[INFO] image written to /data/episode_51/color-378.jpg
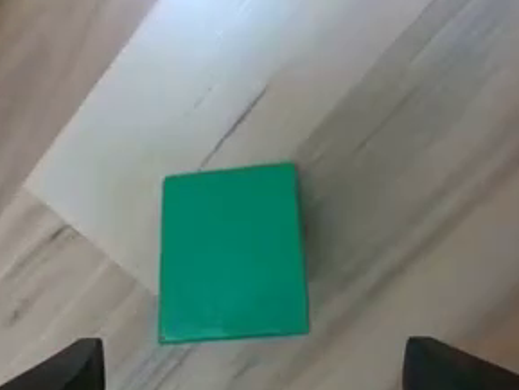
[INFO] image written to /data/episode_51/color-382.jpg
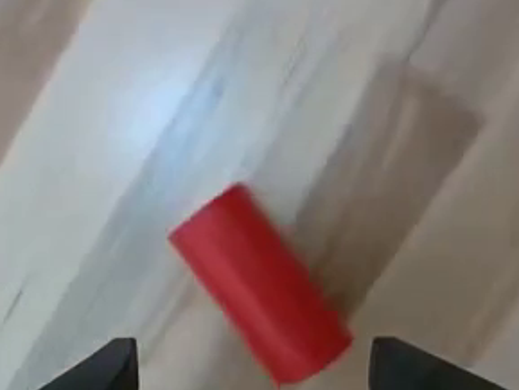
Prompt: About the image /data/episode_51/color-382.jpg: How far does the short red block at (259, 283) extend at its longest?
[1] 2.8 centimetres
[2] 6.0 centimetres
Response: 2

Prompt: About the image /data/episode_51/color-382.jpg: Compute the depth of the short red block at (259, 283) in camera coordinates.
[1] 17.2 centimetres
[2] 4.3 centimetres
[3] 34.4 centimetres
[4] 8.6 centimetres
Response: 1

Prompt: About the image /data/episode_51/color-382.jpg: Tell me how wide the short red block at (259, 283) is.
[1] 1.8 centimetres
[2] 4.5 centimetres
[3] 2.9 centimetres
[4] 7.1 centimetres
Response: 3

